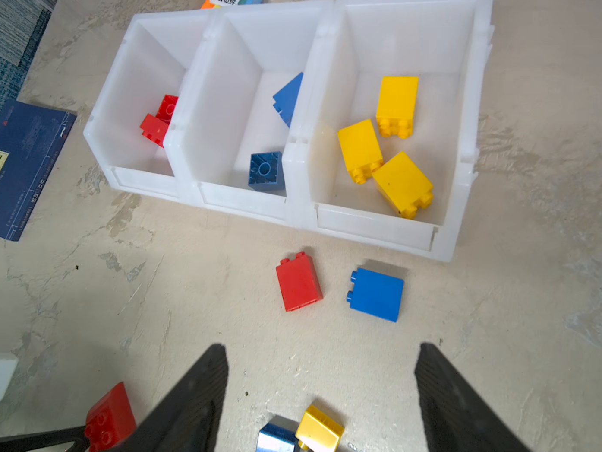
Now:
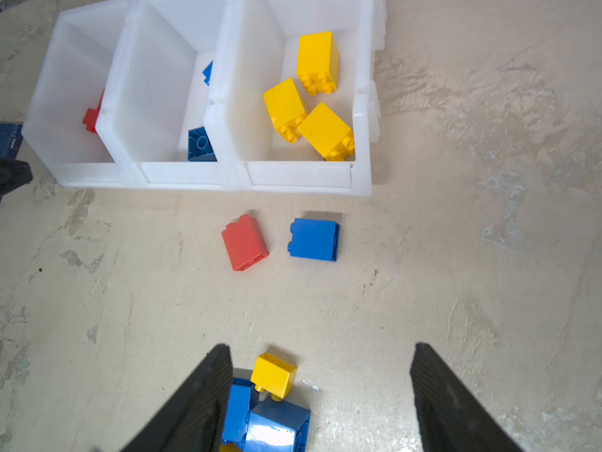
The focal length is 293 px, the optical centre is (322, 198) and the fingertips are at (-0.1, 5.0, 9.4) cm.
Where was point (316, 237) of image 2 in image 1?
[381, 293]
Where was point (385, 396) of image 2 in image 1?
out of view
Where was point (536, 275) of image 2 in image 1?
out of view
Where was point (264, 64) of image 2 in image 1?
[341, 100]
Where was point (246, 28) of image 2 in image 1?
[334, 65]
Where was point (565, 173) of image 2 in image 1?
out of view
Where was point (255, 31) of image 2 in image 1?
[340, 68]
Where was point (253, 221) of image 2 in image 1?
[310, 261]
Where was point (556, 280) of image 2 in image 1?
out of view
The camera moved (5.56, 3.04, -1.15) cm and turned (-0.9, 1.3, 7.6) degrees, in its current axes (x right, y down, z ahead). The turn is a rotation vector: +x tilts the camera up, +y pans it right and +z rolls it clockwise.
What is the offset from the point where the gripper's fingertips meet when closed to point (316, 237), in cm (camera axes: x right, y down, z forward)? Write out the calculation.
In image 1: (381, 293)
Lens distortion: small
Corrected for the turn = (381, 293) rotated by (0.9, -1.3, -7.6) degrees = (385, 279)
Parallax in x = 385 - 316 = 69 px
Pixels from centre = 385 - 322 = 63 px
Depth = (focal length * move right - pixels from centre * move ahead) / parallax = (293 * 5.56 - 63 * (-1.15)) / 69 = (1629.08 - (-72.45)) / 69 = 1701.53 / 69 = 24.7 cm
Right of the camera ~ -0.4 cm
Down from the camera ~ 3.1 cm
From the fingertips = (right, down, depth) - fingertips = (-0.4, 3.1, 24.7) - (-0.1, 5.0, 9.4) = (-0.3, -1.9, 15.3) cm
Is that point where the fingertips would close? no
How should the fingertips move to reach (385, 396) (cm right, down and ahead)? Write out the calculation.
In image 1: out of view, so can't triangulate
Depth by eye ~ 22.3 cm
Right of the camera ~ 4.8 cm
Down from the camera ~ 14.1 cm
From the fingertips = (right, down, depth) - fingertips = (4.8, 14.1, 22.3) - (-0.1, 5.0, 9.4) = (4.9, 9.1, 12.9) cm
Is that point where the fingertips would close? no
